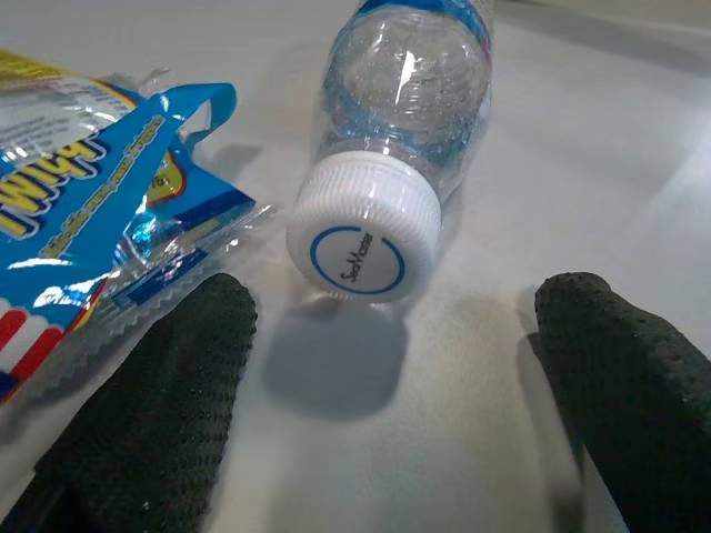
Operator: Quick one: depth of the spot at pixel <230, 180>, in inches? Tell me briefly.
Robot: From the viewpoint of this photo, the spot at pixel <230, 180> is 5.5 in away.
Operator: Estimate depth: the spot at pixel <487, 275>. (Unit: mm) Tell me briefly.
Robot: The spot at pixel <487, 275> appears at a camera distance of 120 mm.
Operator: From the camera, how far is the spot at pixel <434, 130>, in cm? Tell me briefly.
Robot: In this image, the depth of the spot at pixel <434, 130> is roughly 10.3 cm.
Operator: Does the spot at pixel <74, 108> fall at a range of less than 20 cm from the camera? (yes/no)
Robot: yes
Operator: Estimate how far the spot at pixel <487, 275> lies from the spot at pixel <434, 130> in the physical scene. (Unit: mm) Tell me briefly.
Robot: The distance from the spot at pixel <434, 130> to the spot at pixel <487, 275> is 42 mm.
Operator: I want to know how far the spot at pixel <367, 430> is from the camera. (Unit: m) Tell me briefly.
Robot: In this image, the depth of the spot at pixel <367, 430> is roughly 0.093 m.
